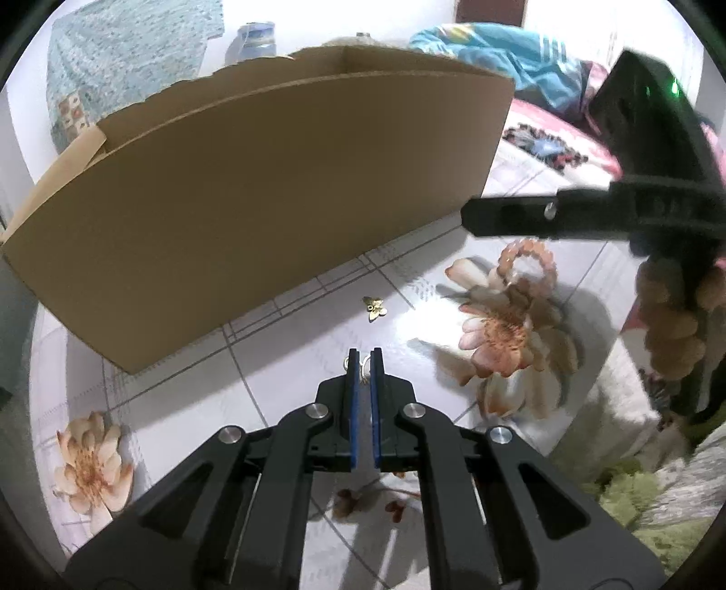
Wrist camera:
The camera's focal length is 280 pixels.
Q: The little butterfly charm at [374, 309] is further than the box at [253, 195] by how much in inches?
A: 2.2 inches.
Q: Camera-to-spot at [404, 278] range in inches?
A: 6.6 inches.
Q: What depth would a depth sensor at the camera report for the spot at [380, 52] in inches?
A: 8.3 inches.
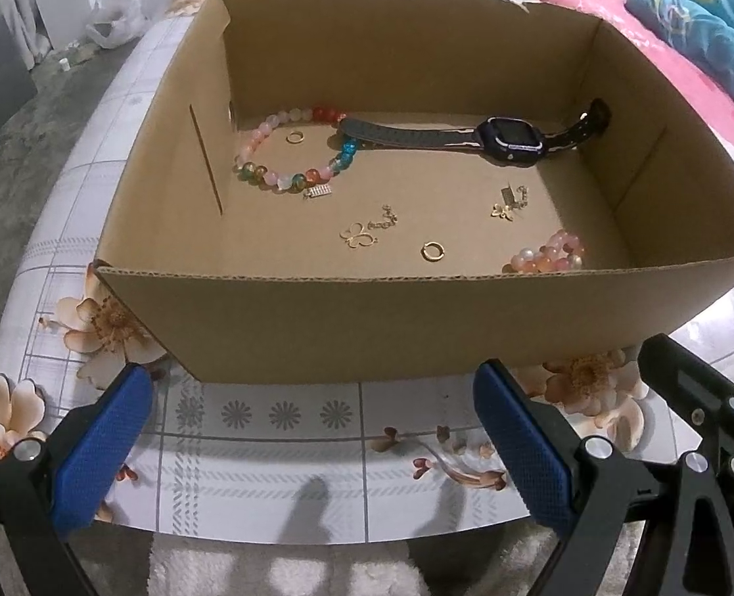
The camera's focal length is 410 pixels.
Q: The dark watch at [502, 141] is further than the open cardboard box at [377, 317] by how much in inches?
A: 5.9 inches.
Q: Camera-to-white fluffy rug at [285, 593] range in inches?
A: 7.6 inches.
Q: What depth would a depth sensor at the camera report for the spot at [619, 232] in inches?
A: 10.3 inches.
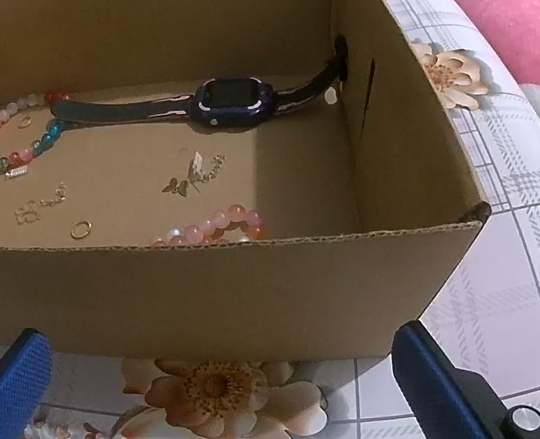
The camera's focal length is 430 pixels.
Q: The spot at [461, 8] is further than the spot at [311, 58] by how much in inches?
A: 3.0 inches.
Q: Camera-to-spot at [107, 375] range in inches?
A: 7.4 inches.
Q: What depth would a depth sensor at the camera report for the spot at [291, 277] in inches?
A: 4.5 inches.
